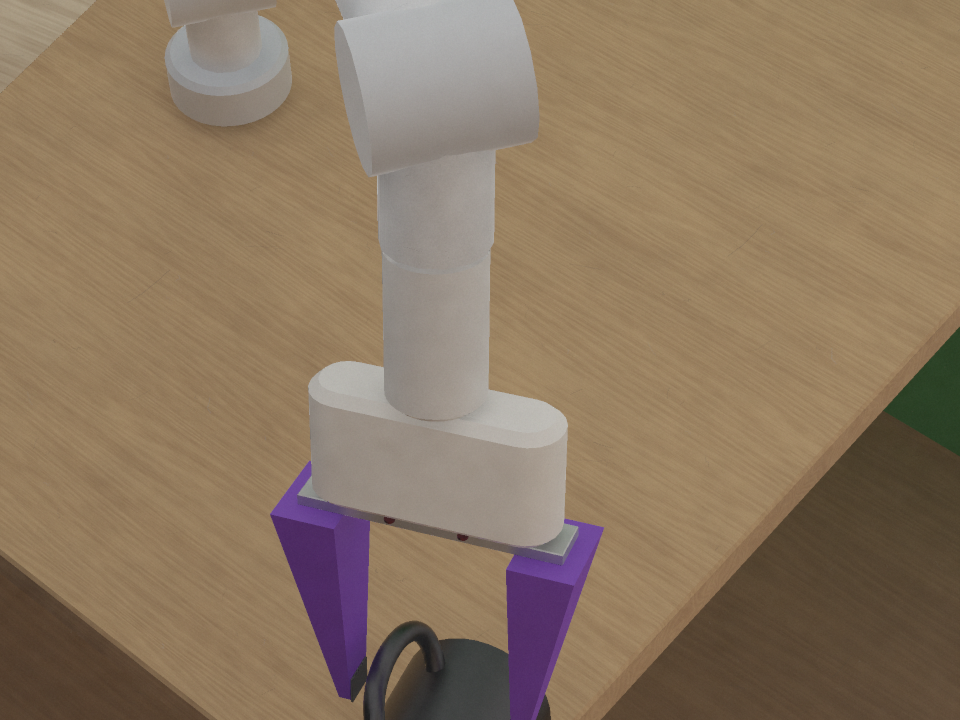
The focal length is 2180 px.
<question>Note to self: check how much farther the spot at <127, 302> is from the camera than the spot at <471, 400>. A rough figure will do. Use a full sentence.</question>
<answer>The camera's distance to the spot at <127, 302> is greater than its distance to the spot at <471, 400> by 41 centimeters.</answer>
<question>Note to self: check how much farther the spot at <907, 217> is from the camera than the spot at <350, 379>. A rough figure will do. Use a full sentence.</question>
<answer>The camera's distance to the spot at <907, 217> is greater than its distance to the spot at <350, 379> by 41 centimeters.</answer>
<question>Estimate the camera's range to the spot at <59, 323>. A rough figure will do. Use a full sentence.</question>
<answer>The range from the camera to the spot at <59, 323> is 130 centimeters.</answer>
<question>I'd like the distance from the camera to the spot at <495, 600>. A rough figure will do. Use a full sentence.</question>
<answer>Measured from the camera, the spot at <495, 600> is 117 centimeters away.</answer>
<question>Can you tell how far the spot at <170, 580> is from the camera? A rough figure will do. Use a full sentence.</question>
<answer>Along the camera's viewing axis, the spot at <170, 580> is 119 centimeters out.</answer>
